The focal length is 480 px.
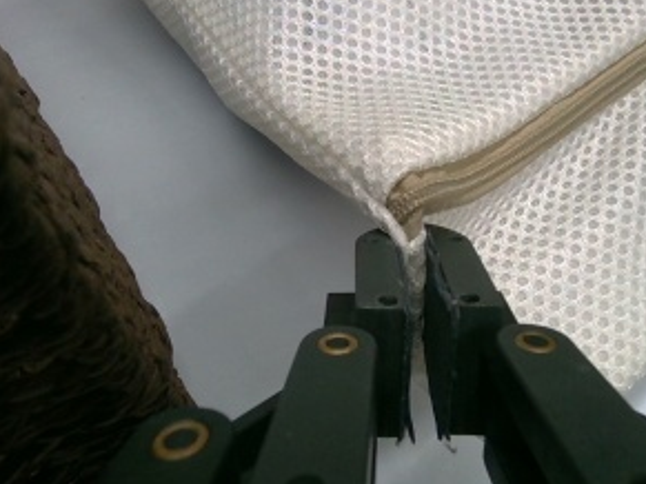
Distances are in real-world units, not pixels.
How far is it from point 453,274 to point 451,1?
0.093 m

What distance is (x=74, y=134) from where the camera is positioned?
0.186m

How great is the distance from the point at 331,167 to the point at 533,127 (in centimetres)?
5.2

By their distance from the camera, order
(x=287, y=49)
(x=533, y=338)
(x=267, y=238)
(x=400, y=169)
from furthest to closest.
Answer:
(x=267, y=238), (x=287, y=49), (x=400, y=169), (x=533, y=338)

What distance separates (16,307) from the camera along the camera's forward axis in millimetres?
48

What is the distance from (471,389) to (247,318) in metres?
0.093

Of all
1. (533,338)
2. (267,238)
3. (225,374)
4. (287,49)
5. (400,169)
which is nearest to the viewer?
(533,338)

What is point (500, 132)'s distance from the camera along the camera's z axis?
107mm

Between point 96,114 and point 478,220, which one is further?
point 96,114

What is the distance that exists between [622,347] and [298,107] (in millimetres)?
93

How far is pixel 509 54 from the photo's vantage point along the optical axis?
0.397 feet

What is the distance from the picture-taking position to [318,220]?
0.173 metres

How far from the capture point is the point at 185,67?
212 millimetres

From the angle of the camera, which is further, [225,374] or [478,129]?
[225,374]

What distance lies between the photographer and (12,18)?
0.725ft

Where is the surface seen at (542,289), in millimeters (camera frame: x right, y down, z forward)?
(50, 11, 105)

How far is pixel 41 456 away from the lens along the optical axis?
0.071m

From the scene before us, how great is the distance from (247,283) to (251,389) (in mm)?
35

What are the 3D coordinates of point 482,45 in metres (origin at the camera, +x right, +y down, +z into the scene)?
(0.042, -0.051, 0.123)

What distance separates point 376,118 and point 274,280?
0.238 feet

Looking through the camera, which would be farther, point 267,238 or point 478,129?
point 267,238

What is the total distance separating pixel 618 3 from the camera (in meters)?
0.139

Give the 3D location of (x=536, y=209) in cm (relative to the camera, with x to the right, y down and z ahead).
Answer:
(5.1, -0.8, 11.1)
